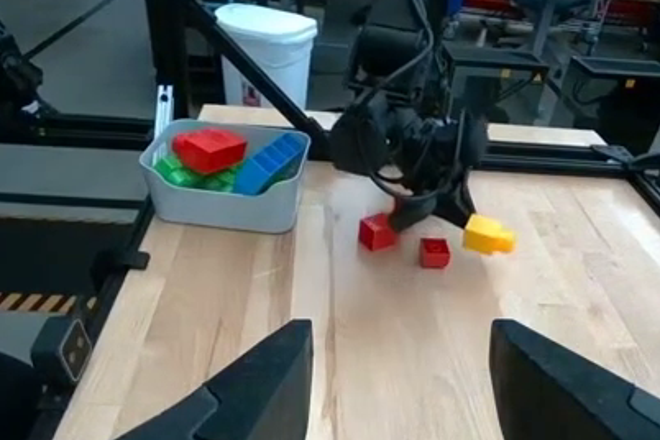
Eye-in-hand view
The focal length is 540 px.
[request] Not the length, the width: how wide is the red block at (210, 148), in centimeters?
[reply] 8.8 centimeters
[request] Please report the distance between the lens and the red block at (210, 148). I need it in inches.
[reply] 25.8 inches
